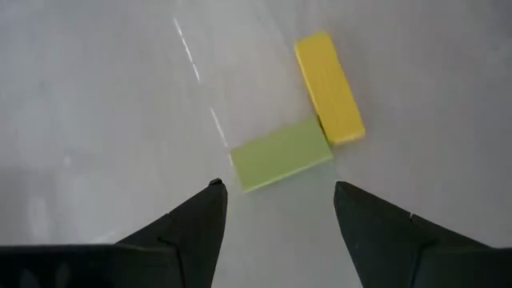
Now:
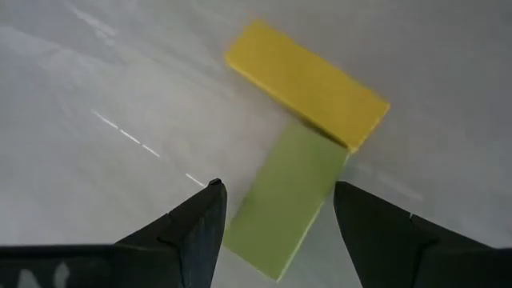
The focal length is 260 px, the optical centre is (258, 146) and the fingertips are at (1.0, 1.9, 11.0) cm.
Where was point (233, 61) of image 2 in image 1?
[300, 51]
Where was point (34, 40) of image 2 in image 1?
out of view
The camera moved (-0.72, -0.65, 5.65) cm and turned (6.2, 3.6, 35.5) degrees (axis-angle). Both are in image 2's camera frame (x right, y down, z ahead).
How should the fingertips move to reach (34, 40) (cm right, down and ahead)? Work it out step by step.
Same point in image 1: out of view, so can't triangulate
Depth by eye ≈ 18.1 cm
Right of the camera ≈ -15.8 cm
Down from the camera ≈ -7.5 cm
From the fingertips = (right, down, depth) - fingertips = (-15.8, -7.5, 18.1) - (1.0, 1.9, 11.0) = (-16.8, -9.4, 7.1) cm
Between the fingers? no
